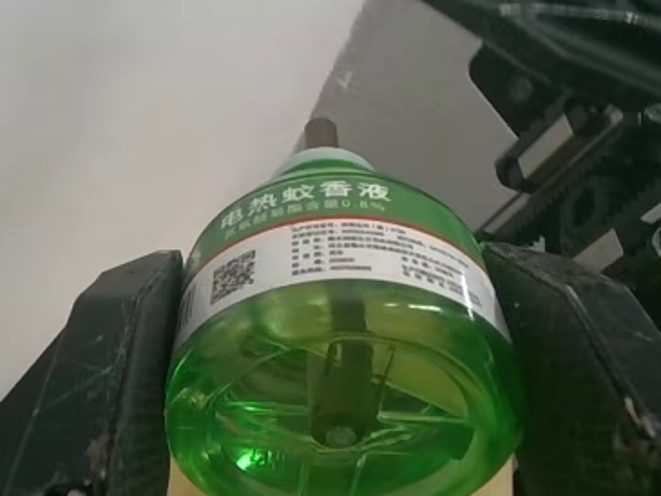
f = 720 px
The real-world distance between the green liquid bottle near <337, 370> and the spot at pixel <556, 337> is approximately 2.3 centimeters.
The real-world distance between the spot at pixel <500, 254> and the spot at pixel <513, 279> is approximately 0.5 centimeters.
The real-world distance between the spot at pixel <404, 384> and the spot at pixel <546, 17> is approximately 6.4 centimeters.
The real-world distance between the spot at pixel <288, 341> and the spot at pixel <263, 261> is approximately 1.0 centimeters.
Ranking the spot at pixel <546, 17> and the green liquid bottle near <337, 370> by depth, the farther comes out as the spot at pixel <546, 17>.
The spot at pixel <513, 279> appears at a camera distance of 8.8 centimeters.
